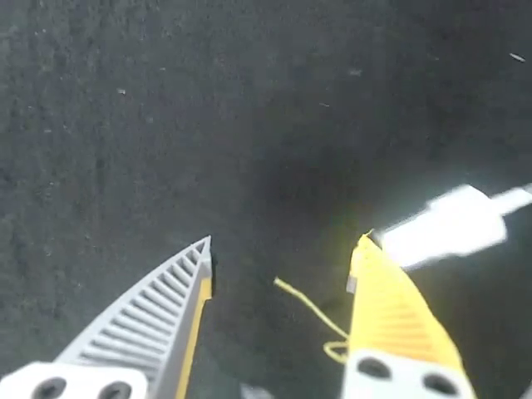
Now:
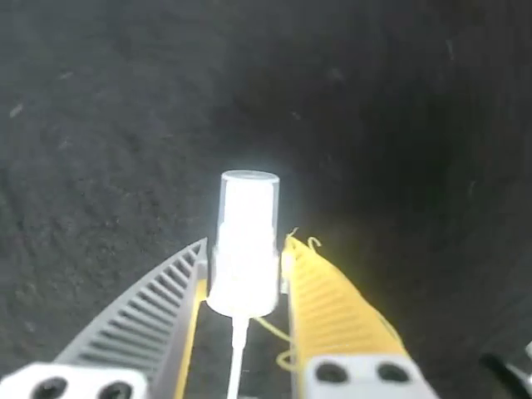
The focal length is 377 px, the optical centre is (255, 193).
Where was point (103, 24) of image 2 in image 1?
[185, 25]
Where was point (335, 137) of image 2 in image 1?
[344, 107]
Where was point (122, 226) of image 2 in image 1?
[177, 182]
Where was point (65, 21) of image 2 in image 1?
[160, 23]
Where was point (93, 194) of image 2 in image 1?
[159, 152]
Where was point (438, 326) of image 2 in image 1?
[452, 294]
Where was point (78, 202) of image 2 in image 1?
[147, 159]
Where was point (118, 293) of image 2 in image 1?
[165, 250]
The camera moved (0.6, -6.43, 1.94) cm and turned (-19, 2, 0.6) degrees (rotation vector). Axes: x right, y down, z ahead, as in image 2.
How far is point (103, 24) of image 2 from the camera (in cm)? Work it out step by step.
In image 1: (185, 25)
Lens distortion: small
Corrected for the turn = (185, 25) rotated by (19, -2, -0.6) degrees = (149, -160)
Parallax in y = -160 - 24 = -184 px
Pixels from centre = -160 - 193 = -353 px
Depth = (focal length * move down - pixels from centre * move ahead) / parallax = (377 * (-6.43) - (-353) * 1.94) / (-184) = (-2424.11 - (-684.82)) / (-184) = -1739.29 / (-184) = 9.5 cm
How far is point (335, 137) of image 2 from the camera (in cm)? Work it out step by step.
In image 1: (344, 107)
Lens distortion: small
Corrected for the turn = (344, 107) rotated by (19, -2, -0.6) degrees = (340, -41)
Parallax in y = -41 - 137 = -178 px
Pixels from centre = -41 - 193 = -234 px
Depth = (focal length * move down - pixels from centre * move ahead) / parallax = (377 * (-6.43) - (-234) * 1.94) / (-178) = (-2424.11 - (-453.96)) / (-178) = -1970.15 / (-178) = 11.1 cm
